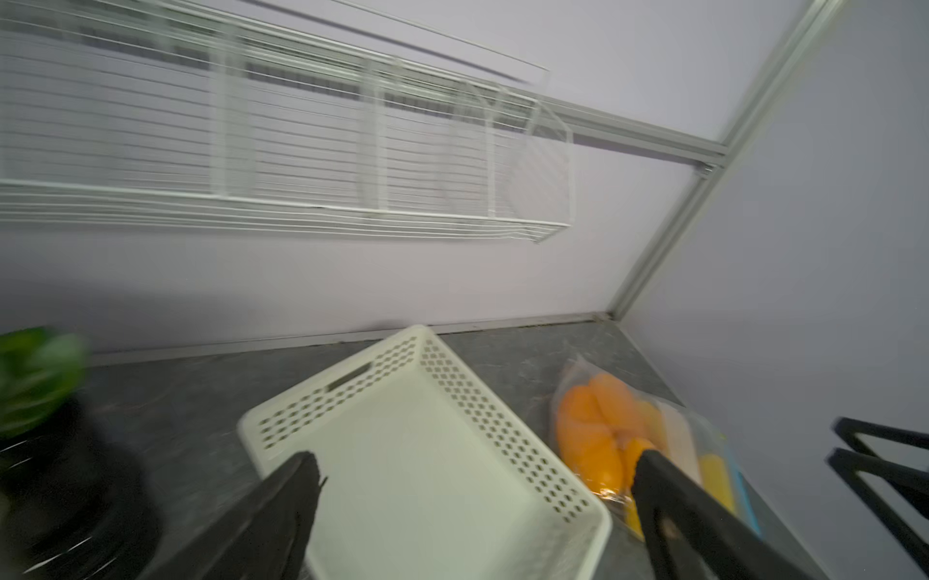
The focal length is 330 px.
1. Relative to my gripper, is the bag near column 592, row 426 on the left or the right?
Pretty sure it's right.
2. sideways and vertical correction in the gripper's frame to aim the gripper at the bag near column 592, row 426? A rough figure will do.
It's 18 cm right and 29 cm down in the gripper's frame.
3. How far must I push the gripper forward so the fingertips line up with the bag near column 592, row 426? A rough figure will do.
Approximately 27 cm.
